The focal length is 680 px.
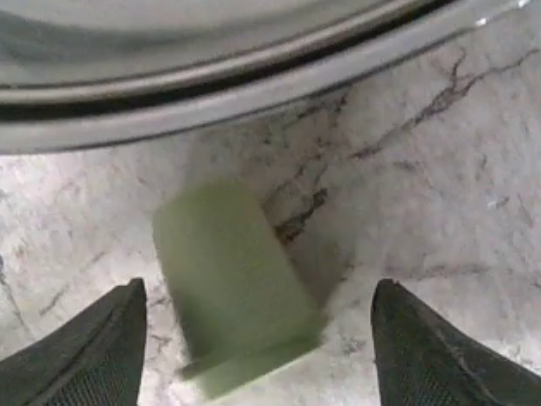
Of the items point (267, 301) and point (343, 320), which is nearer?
point (267, 301)

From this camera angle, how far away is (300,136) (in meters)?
0.165

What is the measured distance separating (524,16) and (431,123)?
0.102 ft

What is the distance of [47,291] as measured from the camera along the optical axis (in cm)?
18.2

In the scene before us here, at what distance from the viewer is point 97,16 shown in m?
0.165

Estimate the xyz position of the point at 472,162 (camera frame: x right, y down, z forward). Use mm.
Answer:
(47, -9, 157)

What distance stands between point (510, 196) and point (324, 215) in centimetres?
4.3

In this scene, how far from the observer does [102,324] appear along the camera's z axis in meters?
0.114

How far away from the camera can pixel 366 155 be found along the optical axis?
16.2 centimetres

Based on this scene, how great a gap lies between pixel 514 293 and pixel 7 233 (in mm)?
132

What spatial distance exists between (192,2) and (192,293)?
0.229 ft

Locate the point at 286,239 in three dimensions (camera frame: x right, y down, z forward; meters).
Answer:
(0.004, 0.009, 0.167)

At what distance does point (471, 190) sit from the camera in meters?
0.157

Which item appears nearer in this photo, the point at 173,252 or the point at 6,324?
the point at 173,252

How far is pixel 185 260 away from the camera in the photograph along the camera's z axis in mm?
149

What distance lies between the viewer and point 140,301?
0.141 meters

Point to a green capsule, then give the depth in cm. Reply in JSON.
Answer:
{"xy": [230, 288], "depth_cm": 14.0}
